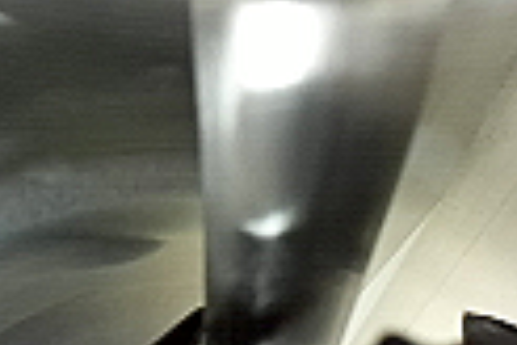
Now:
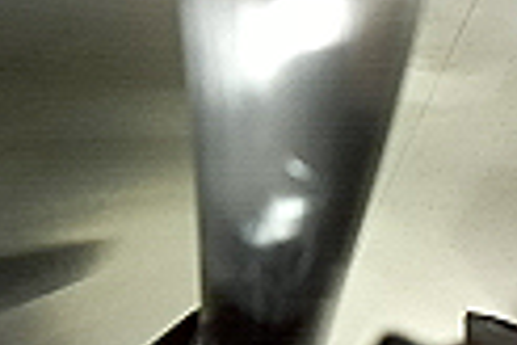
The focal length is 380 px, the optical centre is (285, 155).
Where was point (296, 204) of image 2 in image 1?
moved
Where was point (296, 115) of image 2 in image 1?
moved
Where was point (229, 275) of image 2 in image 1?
on the gripper
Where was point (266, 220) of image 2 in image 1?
moved
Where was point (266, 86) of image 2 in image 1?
moved
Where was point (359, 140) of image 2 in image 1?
on the gripper
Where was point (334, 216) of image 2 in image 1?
on the gripper
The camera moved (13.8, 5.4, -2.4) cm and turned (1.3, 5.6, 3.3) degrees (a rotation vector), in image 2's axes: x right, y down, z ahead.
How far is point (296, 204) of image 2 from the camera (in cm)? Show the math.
In image 1: it moved, so can't triangulate
Estimated depth ≈ 7.9 cm
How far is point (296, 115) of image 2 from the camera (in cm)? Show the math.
In image 1: it moved, so can't triangulate
Estimated depth ≈ 7.3 cm
